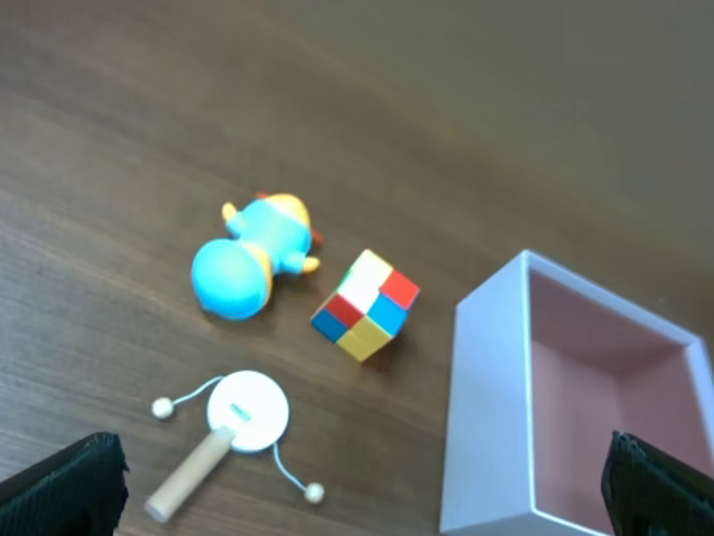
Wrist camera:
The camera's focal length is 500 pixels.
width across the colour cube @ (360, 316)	50 millimeters
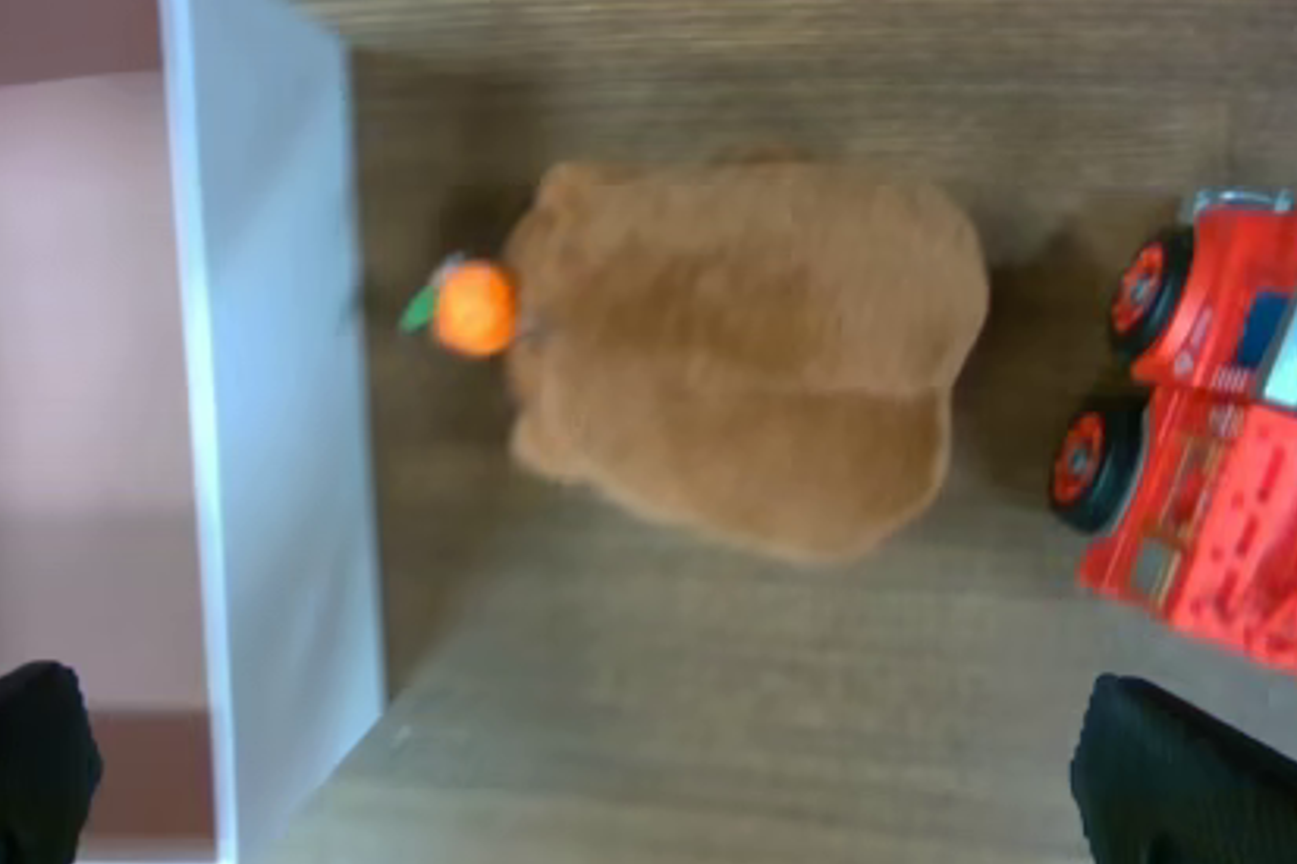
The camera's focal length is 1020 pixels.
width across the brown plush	96 millimeters
